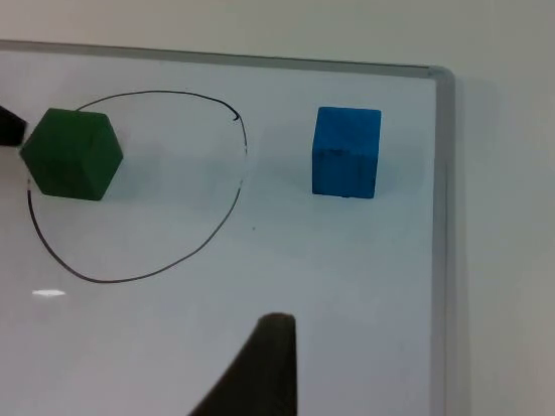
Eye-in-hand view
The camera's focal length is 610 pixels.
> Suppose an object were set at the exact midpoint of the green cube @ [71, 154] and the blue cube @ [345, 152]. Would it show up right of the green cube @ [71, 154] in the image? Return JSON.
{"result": "yes"}
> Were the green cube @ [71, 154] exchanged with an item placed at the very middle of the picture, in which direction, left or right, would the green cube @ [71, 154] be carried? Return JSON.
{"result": "right"}
